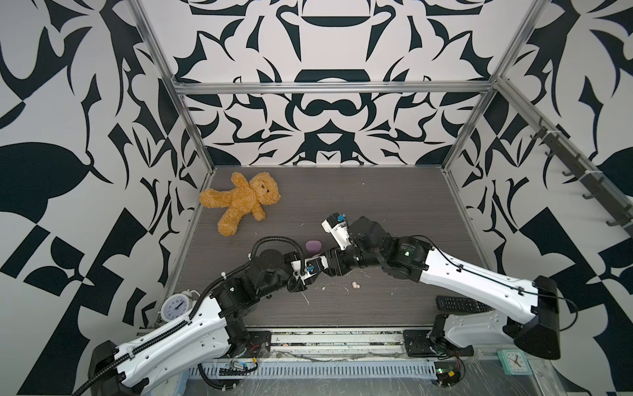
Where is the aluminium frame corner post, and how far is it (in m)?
(490, 93), 0.960 m
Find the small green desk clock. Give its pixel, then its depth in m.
(513, 362), 0.711 m
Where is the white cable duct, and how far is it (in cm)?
(310, 369), 71.7 cm
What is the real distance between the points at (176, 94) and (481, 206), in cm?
129.7
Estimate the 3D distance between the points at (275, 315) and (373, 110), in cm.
87.5
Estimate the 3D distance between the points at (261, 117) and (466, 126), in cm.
89.7
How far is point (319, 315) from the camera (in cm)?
81.4
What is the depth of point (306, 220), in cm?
104.4
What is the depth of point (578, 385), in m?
0.66
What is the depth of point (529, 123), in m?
0.77
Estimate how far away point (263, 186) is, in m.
1.03
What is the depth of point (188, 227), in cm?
108.1
